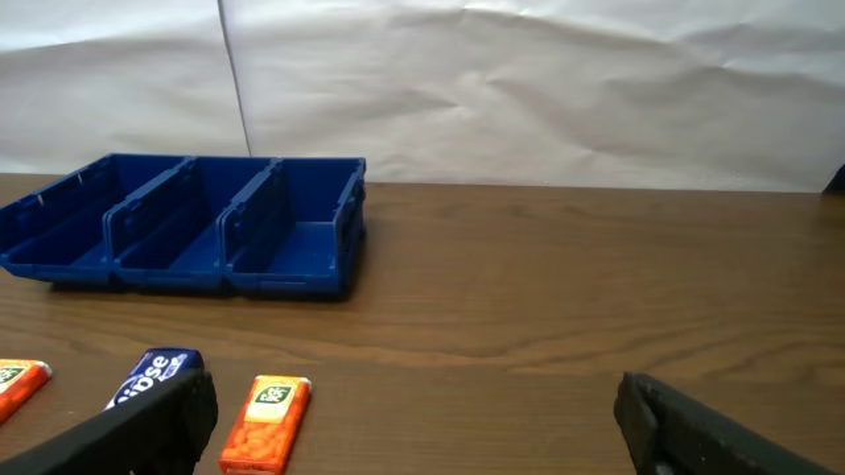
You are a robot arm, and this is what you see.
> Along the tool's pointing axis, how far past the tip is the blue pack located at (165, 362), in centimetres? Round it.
14 centimetres
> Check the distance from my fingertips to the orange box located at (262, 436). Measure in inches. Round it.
8 inches
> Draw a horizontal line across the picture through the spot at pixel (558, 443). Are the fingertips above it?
Yes
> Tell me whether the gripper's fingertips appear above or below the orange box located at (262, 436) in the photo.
Above
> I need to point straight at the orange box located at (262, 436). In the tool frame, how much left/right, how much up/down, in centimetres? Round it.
Left by 10 centimetres and down by 15 centimetres
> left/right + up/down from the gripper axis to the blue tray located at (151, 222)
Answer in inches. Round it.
Left by 10 inches and down by 4 inches
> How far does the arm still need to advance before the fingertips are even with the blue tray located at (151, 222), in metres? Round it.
0.29 metres
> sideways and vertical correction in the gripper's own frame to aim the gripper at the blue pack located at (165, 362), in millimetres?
Left by 178 millimetres and down by 139 millimetres
